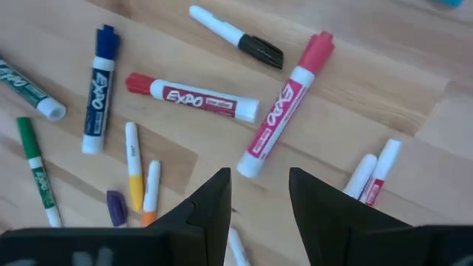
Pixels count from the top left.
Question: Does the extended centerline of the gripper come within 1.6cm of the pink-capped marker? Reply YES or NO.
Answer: NO.

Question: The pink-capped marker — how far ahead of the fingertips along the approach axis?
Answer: 7.6cm.

